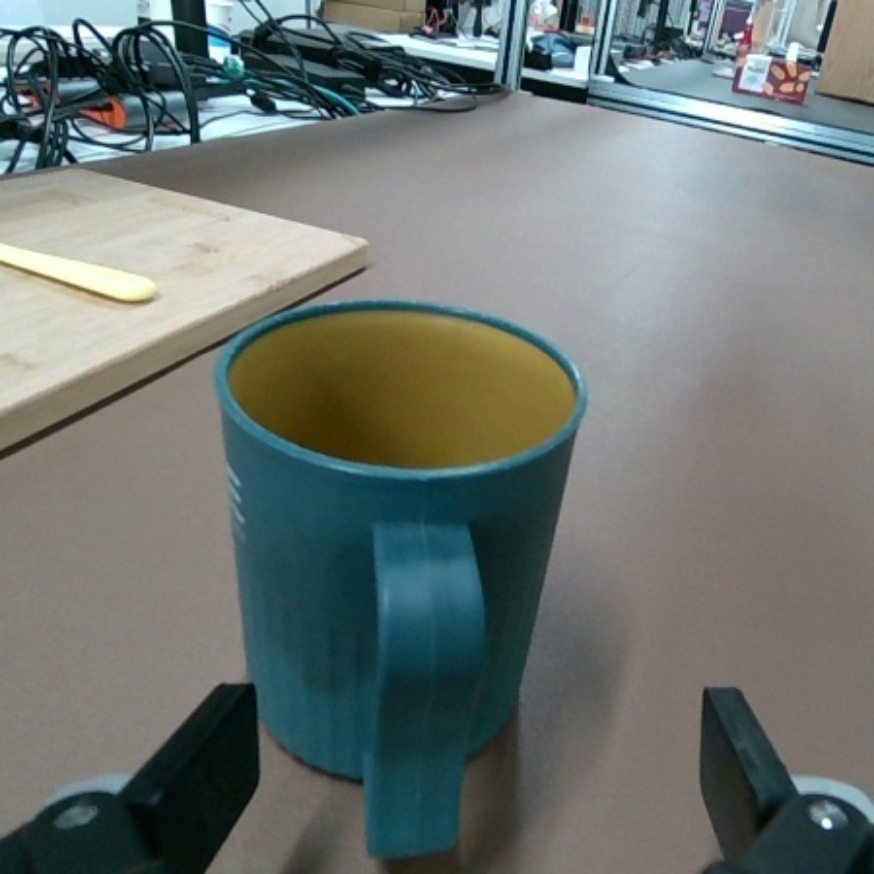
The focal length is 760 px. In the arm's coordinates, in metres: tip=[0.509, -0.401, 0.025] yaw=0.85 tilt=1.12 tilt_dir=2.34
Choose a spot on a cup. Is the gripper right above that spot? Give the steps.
Cup: pixel (399, 556)
Spot straight below the gripper: (469, 796)
Gap right in the image ~ -0.018 m
Gap up in the image ~ -0.009 m, after correcting for the viewing angle (in raw pixels, the point is above the landing spot)
Image right, in the arm's axes = (cos(yaw), sin(yaw)) = (cos(0.85), sin(0.85)) = (0.660, 0.751)
Image up, in the arm's axes = (-sin(yaw), cos(yaw)) = (-0.751, 0.660)
Move = gap right * image right + gap up * image up = -0.018 * (0.660, 0.751) + (-0.009) * (-0.751, 0.660) = (-0.005, -0.019) m
New position = tip + move = (0.509, -0.401) + (-0.005, -0.019) = (0.504, -0.420) m
Distance to move = sqrt((-0.005)**2 + (-0.019)**2) = 0.01965 m
Lined up (within 0.02 m)? 0.01965 < 0.02, so yes
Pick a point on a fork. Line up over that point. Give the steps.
Fork: pixel (32, 259)
Spot straight below the gripper: (469, 796)
Gap right in the image ~ -0.234 m
Gap up in the image ~ 0.251 m
Image right, in the arm's axes = (cos(yaw), sin(yaw)) = (cos(0.85), sin(0.85)) = (0.660, 0.751)
Image up, in the arm's axes = (-sin(yaw), cos(yaw)) = (-0.751, 0.660)
Move = gap right * image right + gap up * image up = -0.234 * (0.660, 0.751) + 0.251 * (-0.751, 0.660) = (-0.343, -0.010) m
New position = tip + move = (0.509, -0.401) + (-0.343, -0.010) = (0.166, -0.411) m
Distance to move = sqrt((-0.343)**2 + (-0.010)**2) = 0.343 m
Already lined up (within 0.02 m)? 0.343 >= 0.02, so no
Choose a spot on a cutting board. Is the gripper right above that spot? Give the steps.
Cutting board: pixel (78, 323)
Spot straight below the gripper: (469, 796)
Gap right in the image ~ -0.187 m
Gap up in the image ~ 0.199 m
Image right, in the arm's axes = (cos(yaw), sin(yaw)) = (cos(0.85), sin(0.85)) = (0.660, 0.751)
Image up, in the arm's axes = (-sin(yaw), cos(yaw)) = (-0.751, 0.660)
Move = gap right * image right + gap up * image up = -0.187 * (0.660, 0.751) + 0.199 * (-0.751, 0.660) = (-0.273, -0.009) m
New position = tip + move = (0.509, -0.401) + (-0.273, -0.009) = (0.236, -0.410) m
Distance to move = sqrt((-0.273)**2 + (-0.009)**2) = 0.273 m
Lined up (within 0.02 m)? 0.273 >= 0.02, so no
